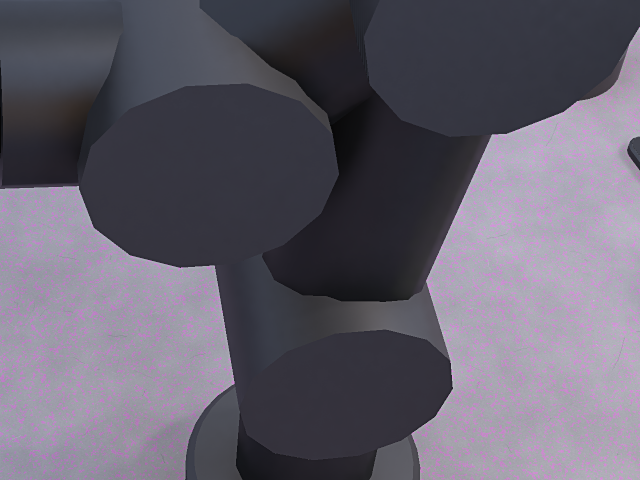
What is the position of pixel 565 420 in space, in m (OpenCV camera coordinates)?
(0.133, 0.098, 0.724)

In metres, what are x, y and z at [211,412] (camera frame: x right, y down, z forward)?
(-0.054, 0.086, 0.664)

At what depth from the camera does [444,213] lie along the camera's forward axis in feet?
1.614

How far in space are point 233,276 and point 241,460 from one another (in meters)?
0.121

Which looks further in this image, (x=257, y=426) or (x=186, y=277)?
(x=186, y=277)

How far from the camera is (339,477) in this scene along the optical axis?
608 millimetres

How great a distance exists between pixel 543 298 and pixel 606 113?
17.9 cm

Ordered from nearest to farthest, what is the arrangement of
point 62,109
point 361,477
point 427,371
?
point 62,109 < point 427,371 < point 361,477

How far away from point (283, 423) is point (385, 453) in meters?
0.129

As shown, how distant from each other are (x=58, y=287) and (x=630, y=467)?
33.0 centimetres

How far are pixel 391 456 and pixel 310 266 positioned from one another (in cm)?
18.0

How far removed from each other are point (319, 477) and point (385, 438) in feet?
0.180

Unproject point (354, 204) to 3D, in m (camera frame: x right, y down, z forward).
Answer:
(0.012, -0.013, 0.481)

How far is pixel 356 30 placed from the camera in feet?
1.369

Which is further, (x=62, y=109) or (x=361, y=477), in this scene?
(x=361, y=477)

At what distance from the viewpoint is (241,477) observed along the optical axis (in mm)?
640

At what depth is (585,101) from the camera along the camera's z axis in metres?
0.906

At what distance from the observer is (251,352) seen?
521 millimetres

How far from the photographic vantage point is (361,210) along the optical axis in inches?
18.95

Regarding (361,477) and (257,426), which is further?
(361,477)

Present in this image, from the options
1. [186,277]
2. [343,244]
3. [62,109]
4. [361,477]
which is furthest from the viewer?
[186,277]

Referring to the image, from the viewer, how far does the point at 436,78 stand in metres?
0.415

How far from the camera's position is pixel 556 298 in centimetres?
78.3
